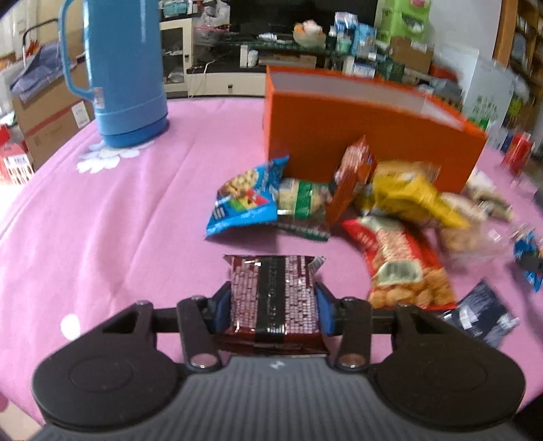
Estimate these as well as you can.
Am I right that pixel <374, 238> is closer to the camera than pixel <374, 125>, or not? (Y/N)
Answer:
Y.
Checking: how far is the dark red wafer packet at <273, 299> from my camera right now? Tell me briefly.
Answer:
13.2 cm or so.
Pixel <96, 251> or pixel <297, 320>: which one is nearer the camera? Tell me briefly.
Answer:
It's pixel <297, 320>.
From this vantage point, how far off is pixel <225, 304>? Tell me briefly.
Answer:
Maybe 11.8 cm.
